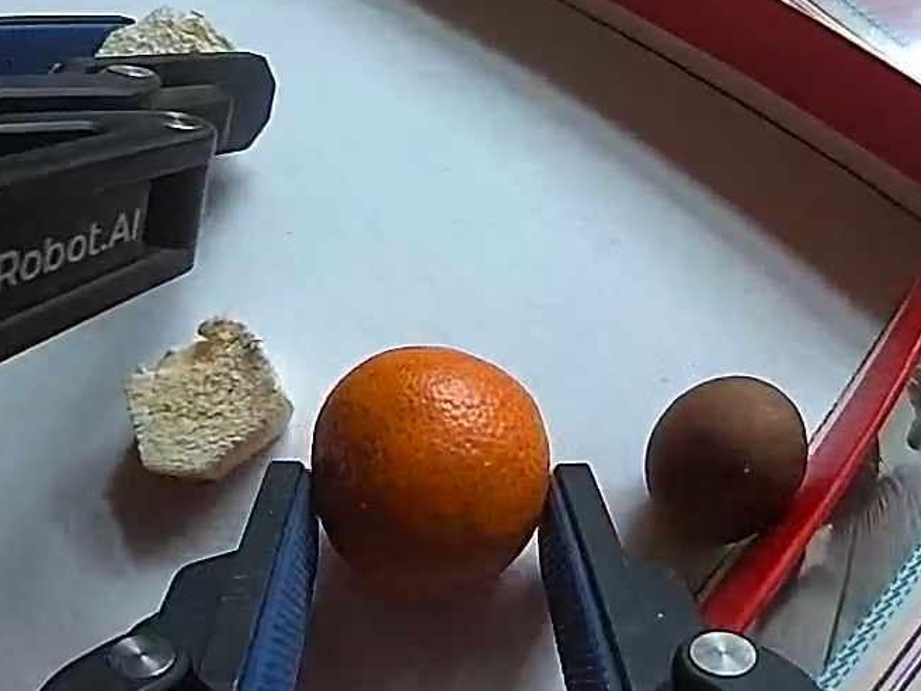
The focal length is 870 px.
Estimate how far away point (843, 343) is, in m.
0.141
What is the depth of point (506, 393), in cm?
11.3
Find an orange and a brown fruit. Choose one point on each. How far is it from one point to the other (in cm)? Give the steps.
Orange: pixel (426, 438), depth ≈ 10.7 cm
Brown fruit: pixel (723, 464), depth ≈ 11.2 cm
Difference in the image plane ≈ 4.1 cm
Depth difference = 11.2 - 10.7 = 0.5 cm
Distance = √(difference in the image plane² + depth difference²) = √(4.1² + 0.5²) = 4.1 cm
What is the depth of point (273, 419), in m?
0.132
